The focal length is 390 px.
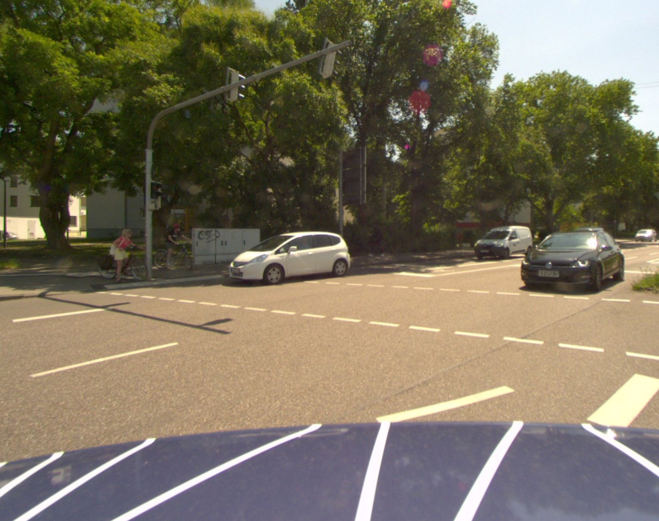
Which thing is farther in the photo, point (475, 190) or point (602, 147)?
point (602, 147)

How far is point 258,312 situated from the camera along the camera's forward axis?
8.30 metres

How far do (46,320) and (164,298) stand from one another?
2553 millimetres

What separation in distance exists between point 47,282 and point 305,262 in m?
8.17

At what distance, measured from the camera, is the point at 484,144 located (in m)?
29.3

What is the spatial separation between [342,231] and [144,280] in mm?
9797

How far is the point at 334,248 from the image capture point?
13003 millimetres

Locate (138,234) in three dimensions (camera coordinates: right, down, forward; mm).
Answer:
(-19833, -2971, 45211)

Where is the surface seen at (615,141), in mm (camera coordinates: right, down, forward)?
(27926, -11510, 33644)

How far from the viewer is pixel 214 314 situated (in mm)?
8347

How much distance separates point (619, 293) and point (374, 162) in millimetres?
15839

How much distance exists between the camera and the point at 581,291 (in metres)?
8.97

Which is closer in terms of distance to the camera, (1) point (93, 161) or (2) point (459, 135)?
(1) point (93, 161)

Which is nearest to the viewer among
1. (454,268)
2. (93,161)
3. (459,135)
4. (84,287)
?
(84,287)

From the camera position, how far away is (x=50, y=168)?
23.7m

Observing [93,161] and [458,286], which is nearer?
[458,286]

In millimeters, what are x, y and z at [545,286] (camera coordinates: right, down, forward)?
(5909, 732, 9987)

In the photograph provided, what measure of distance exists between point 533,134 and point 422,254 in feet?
61.2

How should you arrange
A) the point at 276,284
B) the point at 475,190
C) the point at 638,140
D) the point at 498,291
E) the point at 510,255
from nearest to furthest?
the point at 498,291
the point at 276,284
the point at 510,255
the point at 475,190
the point at 638,140

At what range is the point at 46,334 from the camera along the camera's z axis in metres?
7.34

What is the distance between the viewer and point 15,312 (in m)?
9.69

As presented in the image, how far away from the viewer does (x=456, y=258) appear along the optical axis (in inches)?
846

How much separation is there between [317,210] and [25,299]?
12.6m
